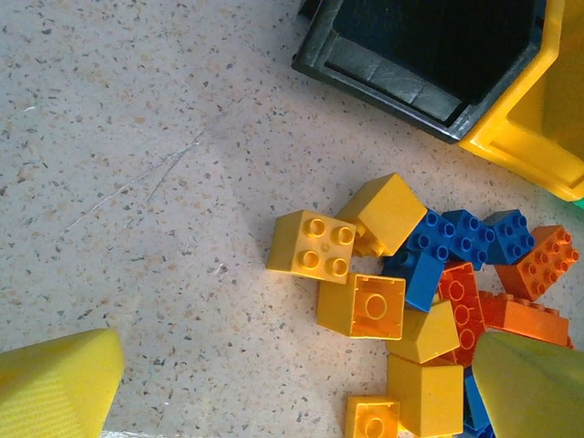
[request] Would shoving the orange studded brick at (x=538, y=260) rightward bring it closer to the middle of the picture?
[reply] no
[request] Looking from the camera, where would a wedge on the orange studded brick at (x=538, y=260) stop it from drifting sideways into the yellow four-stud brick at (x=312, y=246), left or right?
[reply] left
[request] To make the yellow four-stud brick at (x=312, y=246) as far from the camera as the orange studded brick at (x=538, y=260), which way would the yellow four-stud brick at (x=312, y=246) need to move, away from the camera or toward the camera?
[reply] away from the camera
